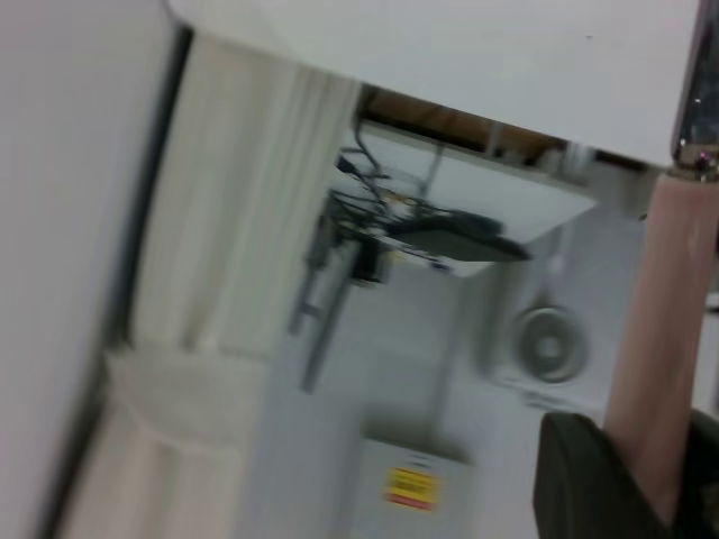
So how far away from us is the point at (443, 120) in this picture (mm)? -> ~1128mm
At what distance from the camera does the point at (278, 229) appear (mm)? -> ~793mm
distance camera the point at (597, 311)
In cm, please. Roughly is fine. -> ~303cm
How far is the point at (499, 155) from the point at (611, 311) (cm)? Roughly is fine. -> ~206cm
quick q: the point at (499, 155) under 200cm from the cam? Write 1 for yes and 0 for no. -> 1
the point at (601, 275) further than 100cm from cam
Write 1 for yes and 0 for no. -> 1
